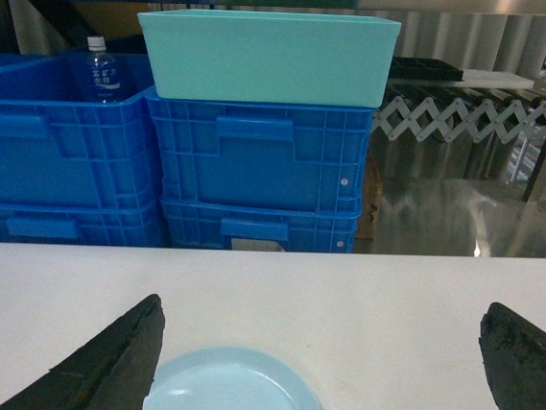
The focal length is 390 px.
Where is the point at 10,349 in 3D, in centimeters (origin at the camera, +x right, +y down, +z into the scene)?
(-28.2, 15.5, 41.6)

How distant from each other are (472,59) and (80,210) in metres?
1.879

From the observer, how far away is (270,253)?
0.578m

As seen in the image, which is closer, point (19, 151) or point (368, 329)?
point (368, 329)

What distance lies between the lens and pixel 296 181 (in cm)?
57.0

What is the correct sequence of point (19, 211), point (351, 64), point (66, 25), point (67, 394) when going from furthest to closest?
point (66, 25) > point (19, 211) > point (351, 64) > point (67, 394)

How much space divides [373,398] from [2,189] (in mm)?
580

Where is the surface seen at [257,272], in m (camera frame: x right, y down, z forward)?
(-0.021, 0.095, 0.538)

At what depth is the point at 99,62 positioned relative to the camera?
2.621 ft

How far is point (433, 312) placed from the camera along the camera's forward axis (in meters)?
0.468

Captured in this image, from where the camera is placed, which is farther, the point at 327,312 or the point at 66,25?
the point at 66,25

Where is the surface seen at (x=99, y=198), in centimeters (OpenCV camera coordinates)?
(-25.2, -0.9, 57.0)

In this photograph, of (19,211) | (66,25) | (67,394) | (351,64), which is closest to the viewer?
(67,394)

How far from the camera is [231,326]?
1.462ft

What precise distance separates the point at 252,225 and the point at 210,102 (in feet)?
0.623

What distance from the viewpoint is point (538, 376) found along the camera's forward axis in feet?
0.249

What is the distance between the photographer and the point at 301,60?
1.591 ft

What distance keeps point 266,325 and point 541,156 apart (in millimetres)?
1139

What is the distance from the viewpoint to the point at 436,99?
1.327 metres

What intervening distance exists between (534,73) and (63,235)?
6.808 ft

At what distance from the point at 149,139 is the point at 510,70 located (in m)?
1.905

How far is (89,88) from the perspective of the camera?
35.92 inches

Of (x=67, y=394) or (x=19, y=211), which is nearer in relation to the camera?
(x=67, y=394)
